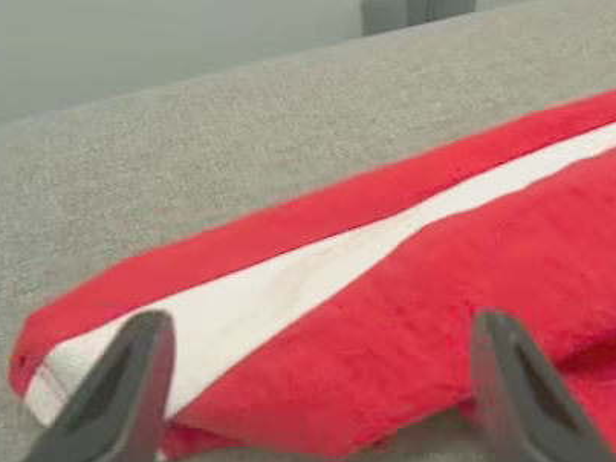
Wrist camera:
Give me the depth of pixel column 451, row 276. 17.5 centimetres from the camera.
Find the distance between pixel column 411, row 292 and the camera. About 17.5 centimetres from the camera.
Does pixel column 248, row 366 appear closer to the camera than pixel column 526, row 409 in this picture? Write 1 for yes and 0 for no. 0
